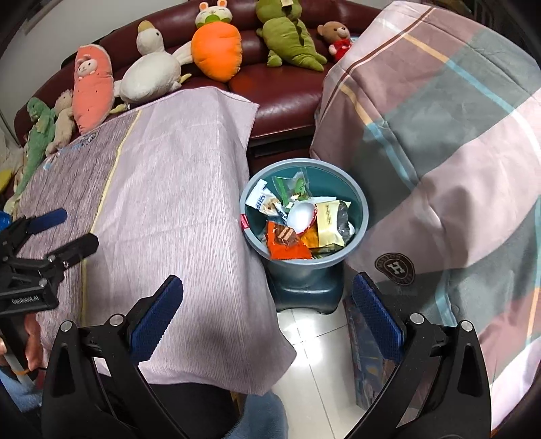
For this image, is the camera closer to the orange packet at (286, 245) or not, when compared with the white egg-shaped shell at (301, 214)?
Yes

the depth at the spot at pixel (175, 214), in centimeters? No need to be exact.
29 cm from the camera.

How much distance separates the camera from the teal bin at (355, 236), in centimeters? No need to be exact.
32 cm, roughly.

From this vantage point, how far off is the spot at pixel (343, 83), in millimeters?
Somewhere near 352 mm.

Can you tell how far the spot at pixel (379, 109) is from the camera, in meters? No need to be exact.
The depth is 0.29 m.

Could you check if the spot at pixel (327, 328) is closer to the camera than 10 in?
No

